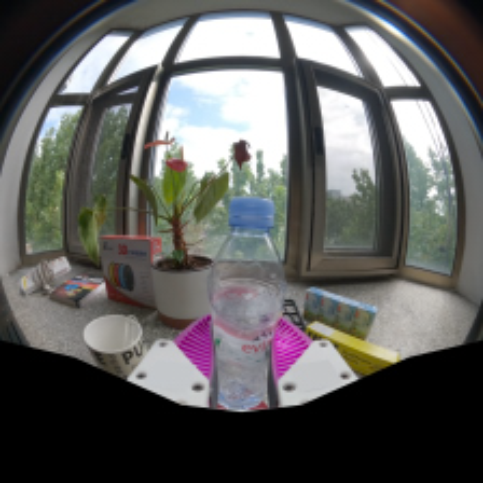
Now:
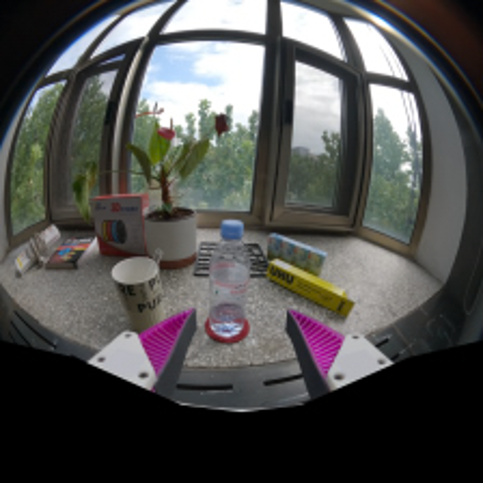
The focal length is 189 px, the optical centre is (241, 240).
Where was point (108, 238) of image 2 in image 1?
[115, 282]
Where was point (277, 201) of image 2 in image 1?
[314, 247]
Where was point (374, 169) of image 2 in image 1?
[411, 198]
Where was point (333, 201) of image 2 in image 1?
[374, 241]
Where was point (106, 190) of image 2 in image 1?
[123, 228]
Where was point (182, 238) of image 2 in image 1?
[194, 293]
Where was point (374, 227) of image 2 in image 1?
[416, 264]
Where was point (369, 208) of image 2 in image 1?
[411, 243]
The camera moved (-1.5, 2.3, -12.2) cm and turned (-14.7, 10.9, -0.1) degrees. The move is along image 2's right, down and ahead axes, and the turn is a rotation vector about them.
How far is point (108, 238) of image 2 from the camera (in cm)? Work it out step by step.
Match in image 1: (115, 282)
Lens distortion: too large to triangulate
Depth ≈ 54.6 cm
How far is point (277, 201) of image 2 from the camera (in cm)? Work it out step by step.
Match in image 1: (314, 247)
Lens distortion: small
Corrected for the turn = (314, 247) rotated by (14.7, -10.9, 0.1) degrees = (276, 199)
Parallax in y = 199 - 201 = -2 px, too small to triangulate
Depth ≈ 85.2 cm
